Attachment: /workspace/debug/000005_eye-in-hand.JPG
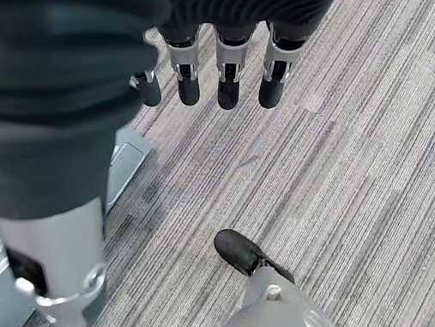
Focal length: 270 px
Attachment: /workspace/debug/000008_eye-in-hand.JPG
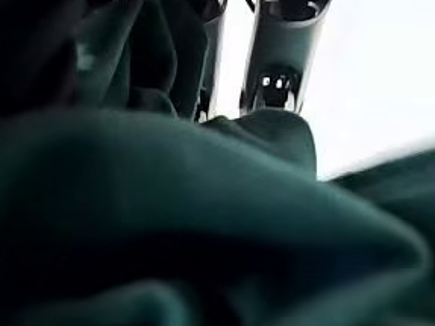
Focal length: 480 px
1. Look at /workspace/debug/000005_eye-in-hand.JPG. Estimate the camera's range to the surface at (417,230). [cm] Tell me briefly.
The depth at the surface at (417,230) is 57.5 cm.
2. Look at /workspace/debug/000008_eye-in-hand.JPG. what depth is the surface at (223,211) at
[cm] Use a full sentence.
The estimated depth of the surface at (223,211) from the camera is 6.1 cm.
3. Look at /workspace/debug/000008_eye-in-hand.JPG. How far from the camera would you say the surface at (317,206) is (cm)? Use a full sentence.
The distance between the lens and the surface at (317,206) is 6.8 cm.
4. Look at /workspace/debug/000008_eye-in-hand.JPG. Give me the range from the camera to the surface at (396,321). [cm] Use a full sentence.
The surface at (396,321) appears at a camera distance of 6.7 cm.
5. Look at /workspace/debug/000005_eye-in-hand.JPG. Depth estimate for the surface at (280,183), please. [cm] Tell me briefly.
The depth of the surface at (280,183) is 59.8 cm.
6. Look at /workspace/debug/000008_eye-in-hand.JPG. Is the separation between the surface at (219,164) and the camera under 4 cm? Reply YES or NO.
NO
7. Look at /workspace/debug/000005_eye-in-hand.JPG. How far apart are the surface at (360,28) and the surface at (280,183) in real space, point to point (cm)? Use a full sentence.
distance from the surface at (360,28) to the surface at (280,183) is roughly 43.1 cm
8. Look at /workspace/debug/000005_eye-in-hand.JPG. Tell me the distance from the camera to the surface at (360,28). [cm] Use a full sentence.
The camera sees the surface at (360,28) at a depth of 67.6 cm.
